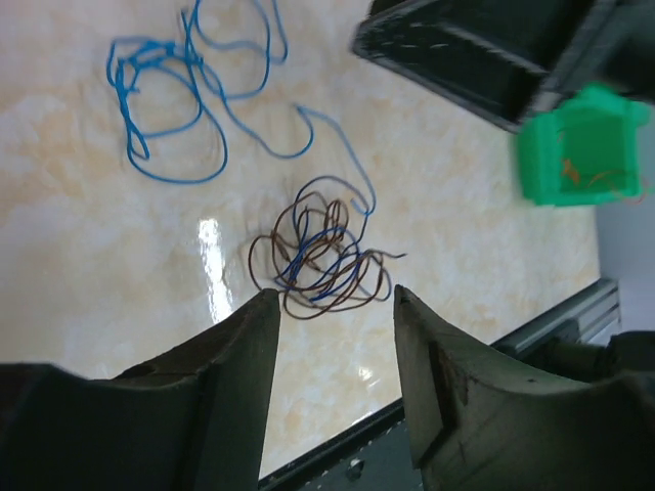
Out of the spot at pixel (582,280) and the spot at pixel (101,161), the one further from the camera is the spot at pixel (582,280).
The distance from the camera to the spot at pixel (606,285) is 70 cm.
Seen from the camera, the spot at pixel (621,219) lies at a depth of 71 cm.
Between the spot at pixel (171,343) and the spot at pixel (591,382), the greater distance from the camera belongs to the spot at pixel (591,382).
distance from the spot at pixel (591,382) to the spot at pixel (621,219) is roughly 39 cm
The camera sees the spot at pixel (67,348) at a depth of 20 cm.
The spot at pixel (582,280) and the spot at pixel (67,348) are 69 cm apart.
